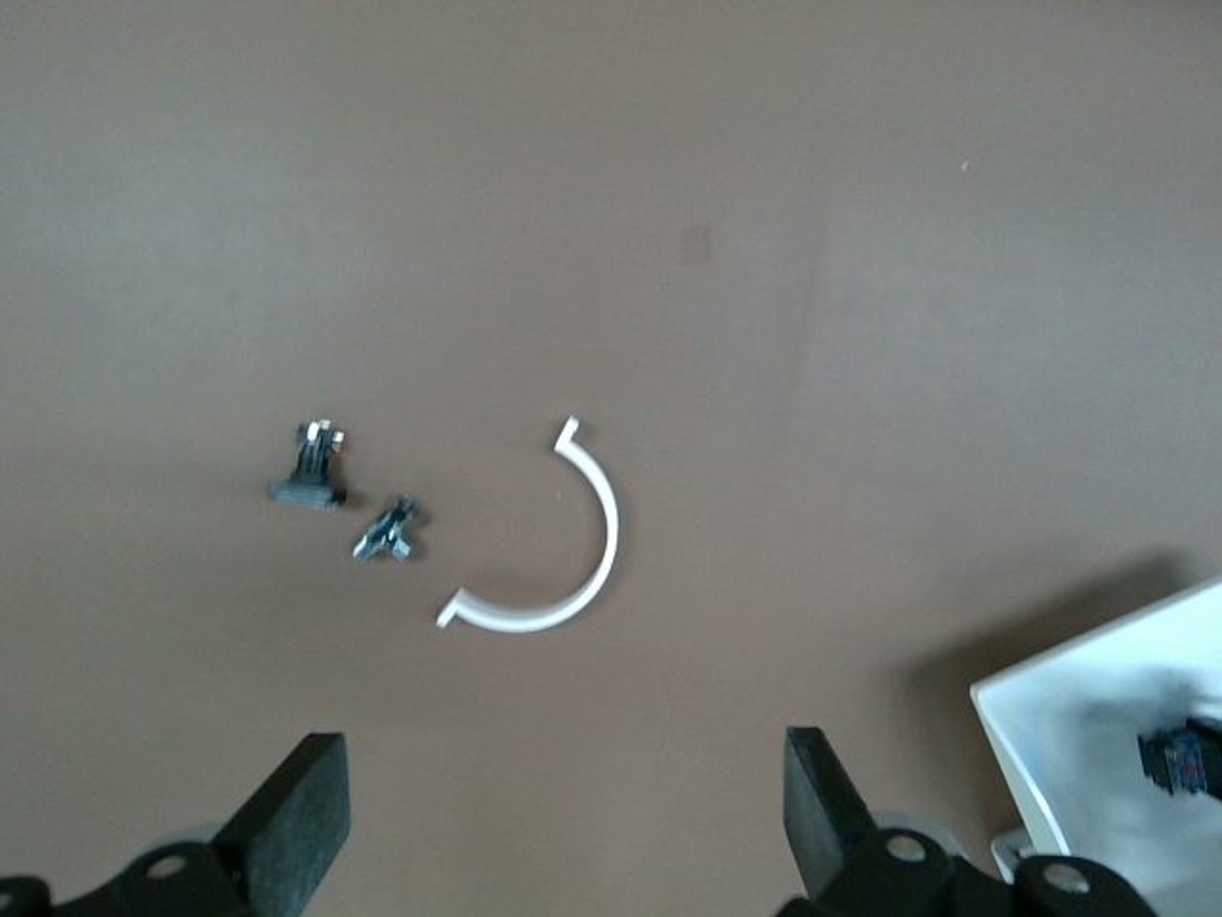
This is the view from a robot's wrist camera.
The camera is 58.8 centimetres above the table.
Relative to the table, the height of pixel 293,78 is 0.0 centimetres.
